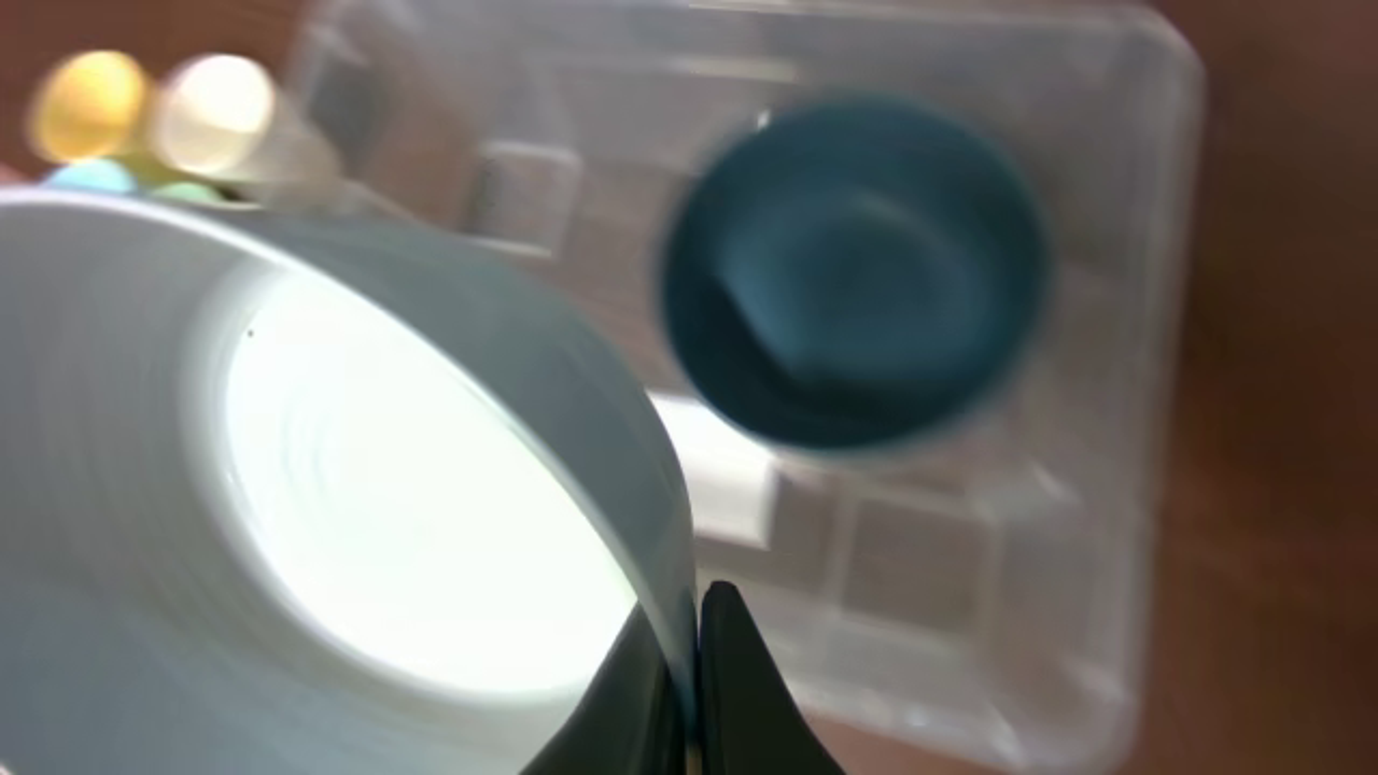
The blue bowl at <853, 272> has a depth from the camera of 0.34 m.
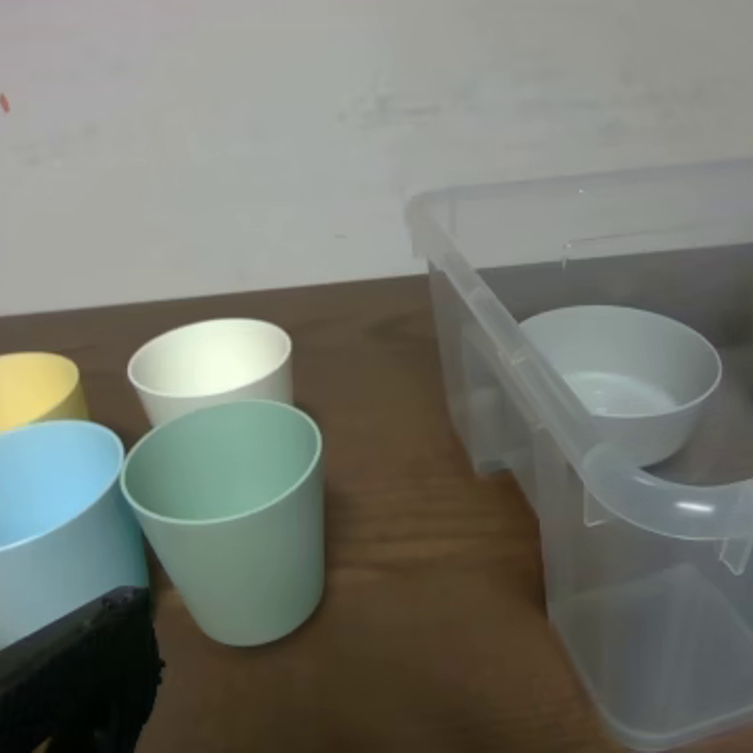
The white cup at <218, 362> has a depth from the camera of 0.36 m.
